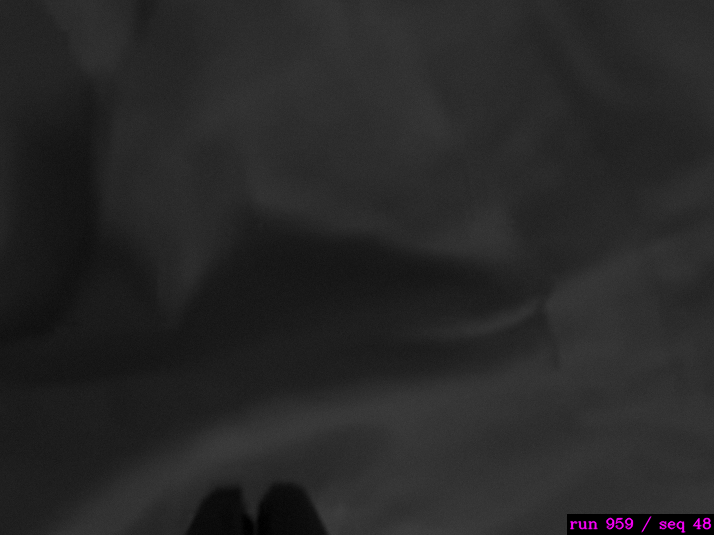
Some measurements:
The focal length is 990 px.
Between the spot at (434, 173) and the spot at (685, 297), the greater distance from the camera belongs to the spot at (685, 297).
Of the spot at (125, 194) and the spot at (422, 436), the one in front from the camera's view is the spot at (125, 194).
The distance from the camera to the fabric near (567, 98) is 18.5 cm.
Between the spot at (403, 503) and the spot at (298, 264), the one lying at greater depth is the spot at (403, 503).
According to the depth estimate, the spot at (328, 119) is 16.7 cm from the camera.
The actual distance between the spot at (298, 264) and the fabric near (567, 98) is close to 5.9 cm.
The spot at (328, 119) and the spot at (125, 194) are 3.7 cm apart.
